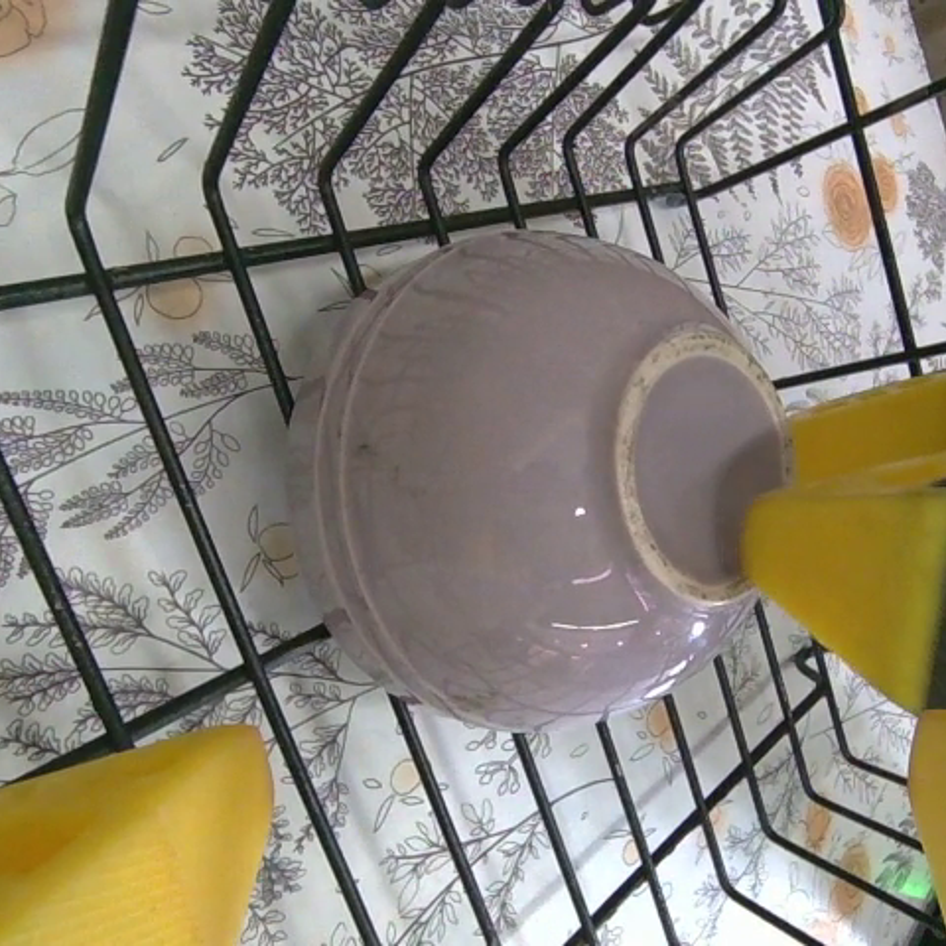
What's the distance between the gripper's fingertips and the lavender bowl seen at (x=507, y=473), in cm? 4.9
